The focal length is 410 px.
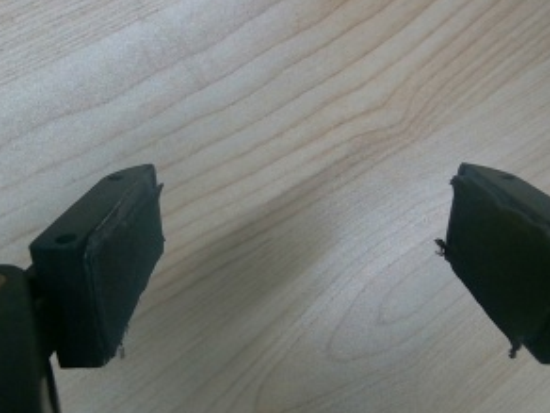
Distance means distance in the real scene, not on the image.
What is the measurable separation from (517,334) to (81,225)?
8.8cm

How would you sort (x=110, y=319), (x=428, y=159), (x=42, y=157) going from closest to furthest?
(x=110, y=319), (x=42, y=157), (x=428, y=159)

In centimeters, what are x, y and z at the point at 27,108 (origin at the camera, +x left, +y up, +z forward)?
(7.9, 3.1, 13.0)

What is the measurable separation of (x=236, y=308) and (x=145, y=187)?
57 millimetres

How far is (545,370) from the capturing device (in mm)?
152

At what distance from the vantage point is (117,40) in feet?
0.447

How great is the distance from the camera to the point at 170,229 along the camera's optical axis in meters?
0.134

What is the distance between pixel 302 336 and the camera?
0.138 m

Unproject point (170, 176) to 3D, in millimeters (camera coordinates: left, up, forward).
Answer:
(35, 10, 136)

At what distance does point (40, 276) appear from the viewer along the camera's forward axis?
2.80 inches

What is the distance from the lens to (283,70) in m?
0.145

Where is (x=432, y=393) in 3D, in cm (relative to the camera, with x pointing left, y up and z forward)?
(-5.6, -6.6, 14.4)

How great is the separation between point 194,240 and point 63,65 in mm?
72

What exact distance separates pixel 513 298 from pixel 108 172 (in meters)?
0.118

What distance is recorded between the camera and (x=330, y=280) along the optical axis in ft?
0.465

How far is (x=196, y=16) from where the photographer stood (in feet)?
0.464

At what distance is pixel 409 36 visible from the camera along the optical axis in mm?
155

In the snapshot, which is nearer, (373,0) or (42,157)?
(42,157)

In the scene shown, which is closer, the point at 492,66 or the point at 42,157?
the point at 42,157

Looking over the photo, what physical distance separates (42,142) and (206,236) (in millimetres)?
60

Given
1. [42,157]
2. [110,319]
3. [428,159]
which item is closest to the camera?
[110,319]

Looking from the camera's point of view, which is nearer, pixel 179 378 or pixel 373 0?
pixel 179 378

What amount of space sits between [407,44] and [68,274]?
14.1 centimetres
